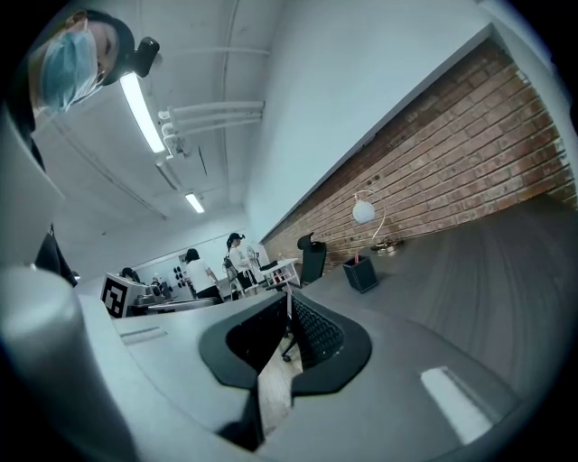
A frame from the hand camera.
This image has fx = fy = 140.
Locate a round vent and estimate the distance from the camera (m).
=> not found
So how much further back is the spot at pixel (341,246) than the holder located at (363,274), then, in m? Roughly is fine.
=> about 0.84 m
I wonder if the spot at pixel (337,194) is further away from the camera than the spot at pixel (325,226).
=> no
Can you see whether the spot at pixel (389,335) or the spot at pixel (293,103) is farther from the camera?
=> the spot at pixel (293,103)
